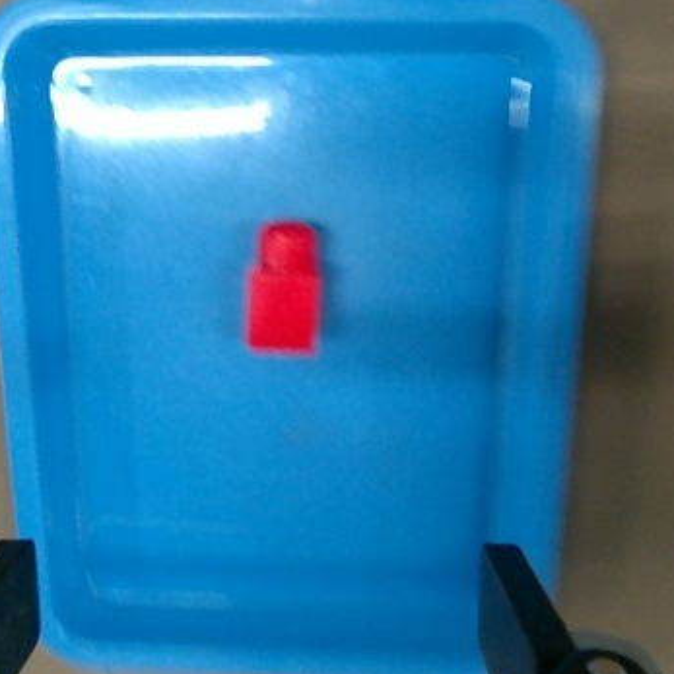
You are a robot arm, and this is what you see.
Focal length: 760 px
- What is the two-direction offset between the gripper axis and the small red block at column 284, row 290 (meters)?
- To line the gripper up with the small red block at column 284, row 290 in its own frame, it should move 0.001 m right and 0.053 m up.
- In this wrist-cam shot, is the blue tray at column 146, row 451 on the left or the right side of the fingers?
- For alignment with the blue tray at column 146, row 451, the direction of travel is left.
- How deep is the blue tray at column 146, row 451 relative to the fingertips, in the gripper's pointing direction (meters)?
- The blue tray at column 146, row 451 lies ahead of the gripper tips, along the gripper axis, by 0.223 m.
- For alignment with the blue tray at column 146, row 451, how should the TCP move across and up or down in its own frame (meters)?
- The in-plane displacement from the gripper axis to the blue tray at column 146, row 451 amounts to 0.072 m left and 0.034 m down.
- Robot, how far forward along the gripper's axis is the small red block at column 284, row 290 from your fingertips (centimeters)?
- Moving straight along its axis, the tool tip reaches the level of the small red block at column 284, row 290 after 17.4 cm.
